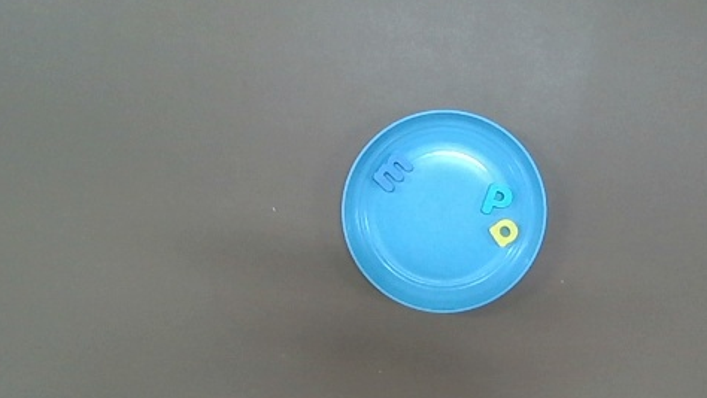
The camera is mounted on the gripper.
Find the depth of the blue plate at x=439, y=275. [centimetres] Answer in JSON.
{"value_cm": 58.7}
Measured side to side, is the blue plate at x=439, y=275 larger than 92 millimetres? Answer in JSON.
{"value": true}
